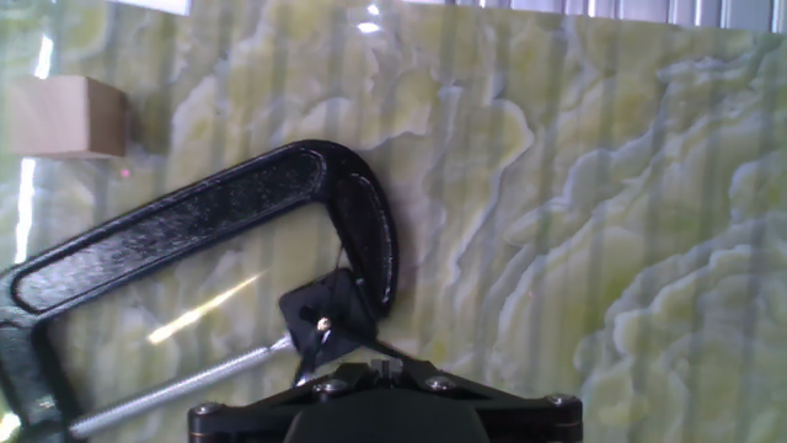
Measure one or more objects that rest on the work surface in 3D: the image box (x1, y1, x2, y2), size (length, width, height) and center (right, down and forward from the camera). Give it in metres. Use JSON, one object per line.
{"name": "wooden block", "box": [7, 75, 125, 159], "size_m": [0.053, 0.049, 0.048], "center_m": [-0.209, -0.064, 0.365]}

